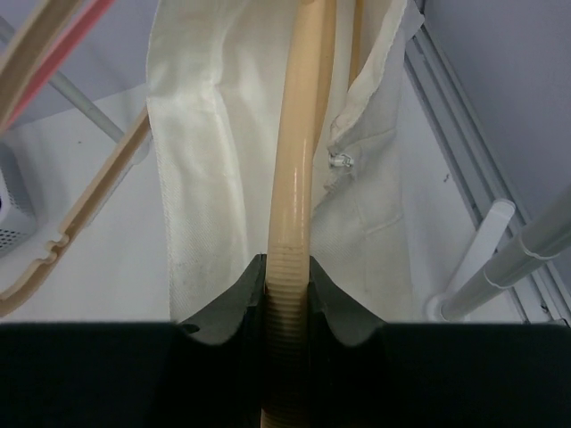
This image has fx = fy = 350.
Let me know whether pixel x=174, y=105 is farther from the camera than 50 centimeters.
No.
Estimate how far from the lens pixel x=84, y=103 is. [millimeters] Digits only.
550
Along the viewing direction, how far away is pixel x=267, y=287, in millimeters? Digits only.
117
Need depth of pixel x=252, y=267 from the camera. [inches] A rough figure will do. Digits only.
5
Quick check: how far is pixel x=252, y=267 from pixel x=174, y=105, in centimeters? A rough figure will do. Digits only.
13
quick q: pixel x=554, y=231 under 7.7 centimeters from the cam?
No.
